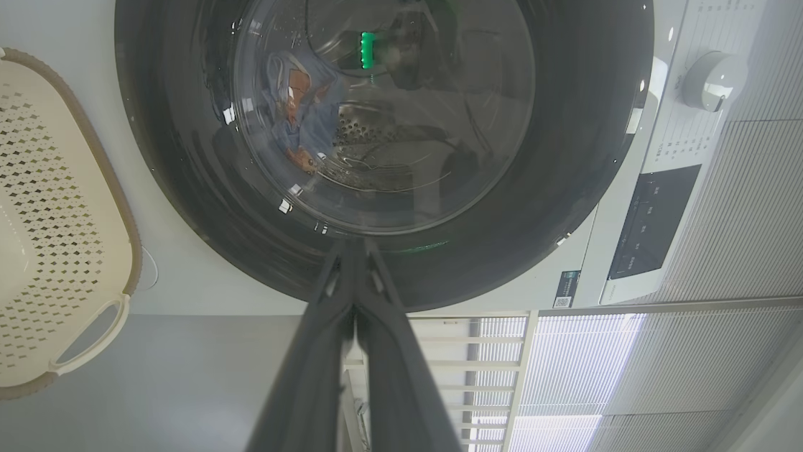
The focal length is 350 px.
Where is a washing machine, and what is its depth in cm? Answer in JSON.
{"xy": [452, 97], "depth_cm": 34.6}
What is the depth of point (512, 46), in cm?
31.3
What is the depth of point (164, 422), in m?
0.663
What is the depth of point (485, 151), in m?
0.357
